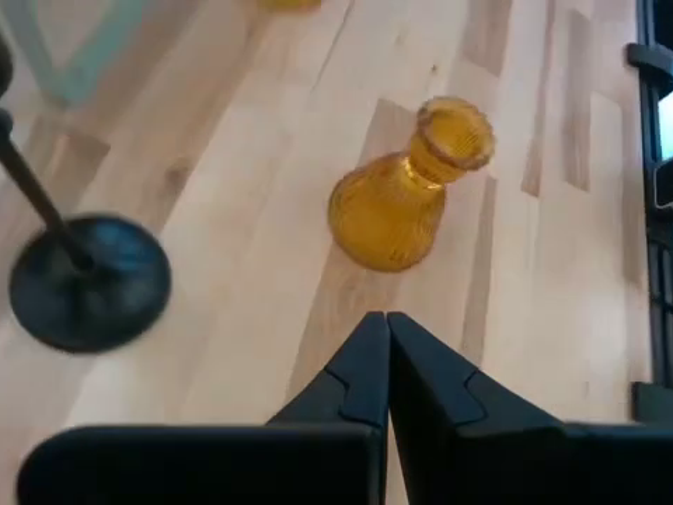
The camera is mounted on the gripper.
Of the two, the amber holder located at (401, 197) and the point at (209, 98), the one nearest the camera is the amber holder located at (401, 197).
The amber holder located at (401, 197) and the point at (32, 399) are 20.9 cm apart.
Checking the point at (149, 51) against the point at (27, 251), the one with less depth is the point at (27, 251).
